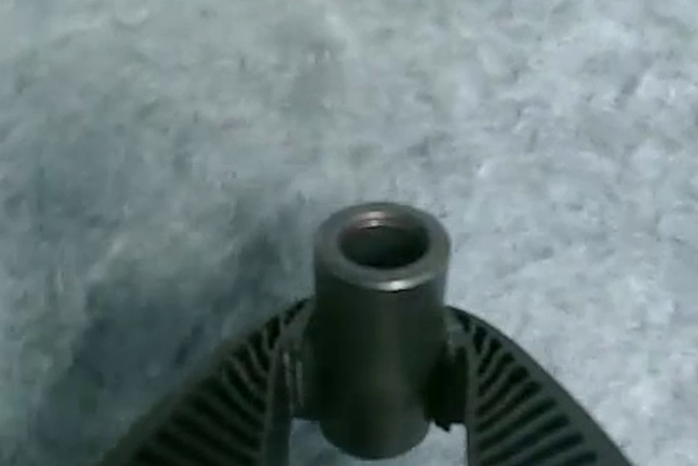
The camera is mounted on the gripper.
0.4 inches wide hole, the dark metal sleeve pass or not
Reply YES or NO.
NO.
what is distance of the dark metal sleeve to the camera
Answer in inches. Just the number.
4.1
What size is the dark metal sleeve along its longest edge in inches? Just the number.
1.6
